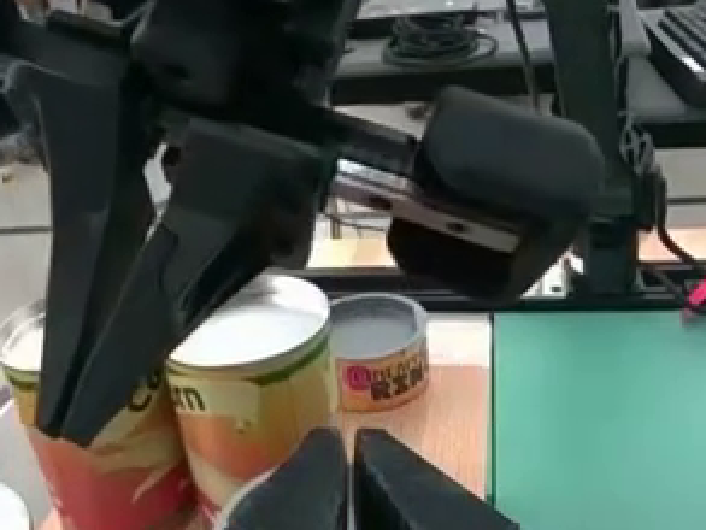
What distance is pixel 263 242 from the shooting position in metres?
0.19

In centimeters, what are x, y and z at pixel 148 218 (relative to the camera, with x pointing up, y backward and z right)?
(1.2, -19.4, -5.2)

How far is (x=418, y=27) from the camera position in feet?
3.68

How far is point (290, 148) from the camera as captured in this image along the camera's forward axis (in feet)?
0.56

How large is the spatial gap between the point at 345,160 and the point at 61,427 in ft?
0.29

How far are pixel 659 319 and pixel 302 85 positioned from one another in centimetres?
59.4

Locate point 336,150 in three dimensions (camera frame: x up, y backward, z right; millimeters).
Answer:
(26, -184, -4)

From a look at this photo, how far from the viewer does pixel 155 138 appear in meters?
0.19

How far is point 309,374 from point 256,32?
0.455 feet

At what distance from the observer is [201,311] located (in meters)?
0.19

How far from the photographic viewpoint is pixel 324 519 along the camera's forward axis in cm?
7.4

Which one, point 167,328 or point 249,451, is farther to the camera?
point 249,451

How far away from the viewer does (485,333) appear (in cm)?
44.9

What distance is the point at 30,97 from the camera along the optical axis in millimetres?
167

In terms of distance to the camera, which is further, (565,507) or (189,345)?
(565,507)

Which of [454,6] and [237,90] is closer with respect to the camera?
[237,90]

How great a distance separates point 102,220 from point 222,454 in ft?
0.45

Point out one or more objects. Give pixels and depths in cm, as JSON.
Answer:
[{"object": "low flat tin", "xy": [379, 355], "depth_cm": 38.1}]
